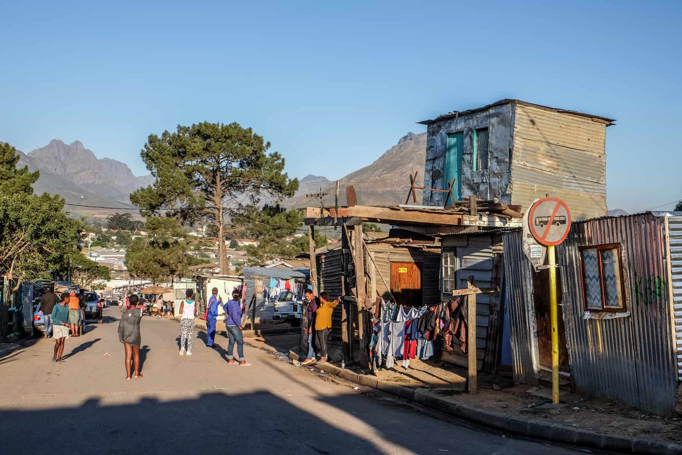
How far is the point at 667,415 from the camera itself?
8070 millimetres

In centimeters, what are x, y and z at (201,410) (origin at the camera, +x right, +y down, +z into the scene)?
(-221, 289, 961)

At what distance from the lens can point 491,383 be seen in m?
11.7

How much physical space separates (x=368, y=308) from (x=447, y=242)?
9.09ft

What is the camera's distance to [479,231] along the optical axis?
13.6 metres

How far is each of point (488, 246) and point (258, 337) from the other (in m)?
15.2

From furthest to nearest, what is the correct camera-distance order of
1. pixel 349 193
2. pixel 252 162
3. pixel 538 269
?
pixel 252 162 → pixel 349 193 → pixel 538 269

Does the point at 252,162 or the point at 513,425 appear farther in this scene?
the point at 252,162

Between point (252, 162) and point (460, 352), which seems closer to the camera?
point (460, 352)

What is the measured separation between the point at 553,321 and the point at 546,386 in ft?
6.01

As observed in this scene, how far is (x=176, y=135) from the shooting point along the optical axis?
151ft

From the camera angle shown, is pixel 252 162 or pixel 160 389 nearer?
pixel 160 389

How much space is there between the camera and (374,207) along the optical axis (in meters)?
13.0

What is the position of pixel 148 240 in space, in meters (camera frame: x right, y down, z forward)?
(-15.37, 1.04, 48.59)

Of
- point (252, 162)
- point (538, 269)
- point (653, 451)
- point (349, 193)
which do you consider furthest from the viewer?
point (252, 162)

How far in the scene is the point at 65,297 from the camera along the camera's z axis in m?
16.5

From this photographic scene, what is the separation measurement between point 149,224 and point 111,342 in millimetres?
25055

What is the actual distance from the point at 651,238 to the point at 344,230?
7.81m

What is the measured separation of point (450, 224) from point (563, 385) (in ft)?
15.4

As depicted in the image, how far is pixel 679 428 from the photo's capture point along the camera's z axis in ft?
24.7

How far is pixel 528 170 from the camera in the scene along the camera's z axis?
64.8ft

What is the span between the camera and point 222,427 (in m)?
8.39

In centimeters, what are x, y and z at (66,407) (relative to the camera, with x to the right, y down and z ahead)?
(-433, 284, 959)
